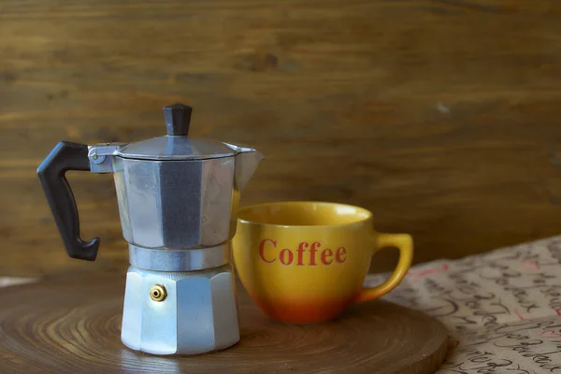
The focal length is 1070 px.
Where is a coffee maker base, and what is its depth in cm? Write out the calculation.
Pixel: (179, 311)
Edges: (122, 313), (237, 309)
Size in the image = √((237 − 122)² + (313 − 309)²) = 115 px
Real size ≈ 7.3 cm
Depth = focal length × real size / size in the image = 1070 × 7.3 / 115 = 67.9 cm
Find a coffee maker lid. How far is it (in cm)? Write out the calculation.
Pixel: (177, 141)
Edges: (117, 151), (235, 147)
Size in the image = √((235 − 117)² + (151 − 147)²) = 118 px
Real size ≈ 7.5 cm
Depth = focal length × real size / size in the image = 1070 × 7.5 / 118 = 68.0 cm
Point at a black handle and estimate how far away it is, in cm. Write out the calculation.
Pixel: (65, 195)
Edges: (58, 143), (78, 258)
Size in the image = √((78 − 58)² + (258 − 143)²) = 117 px
Real size ≈ 7.6 cm
Depth = focal length × real size / size in the image = 1070 × 7.6 / 117 = 69.5 cm
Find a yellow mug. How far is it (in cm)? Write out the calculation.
Pixel: (310, 257)
Edges: (234, 257), (411, 259)
Size in the image = √((411 − 234)² + (259 − 257)²) = 177 px
Real size ≈ 12.3 cm
Depth = focal length × real size / size in the image = 1070 × 12.3 / 177 = 74.4 cm
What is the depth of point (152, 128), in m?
0.909
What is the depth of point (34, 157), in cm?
91.2
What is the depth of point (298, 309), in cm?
74.3
